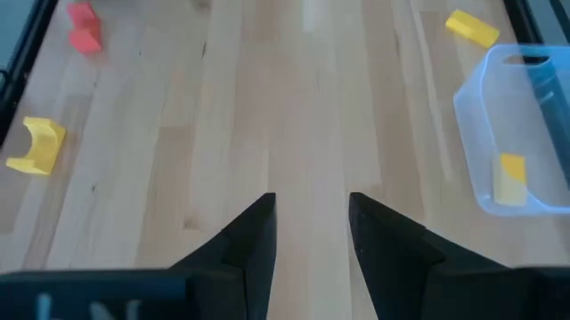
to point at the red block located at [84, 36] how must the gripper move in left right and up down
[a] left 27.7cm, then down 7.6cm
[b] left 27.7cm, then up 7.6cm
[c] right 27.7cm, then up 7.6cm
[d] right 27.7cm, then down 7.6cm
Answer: [b] left 27.7cm, then up 7.6cm
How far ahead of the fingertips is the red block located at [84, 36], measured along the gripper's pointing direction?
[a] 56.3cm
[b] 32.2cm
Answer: [b] 32.2cm
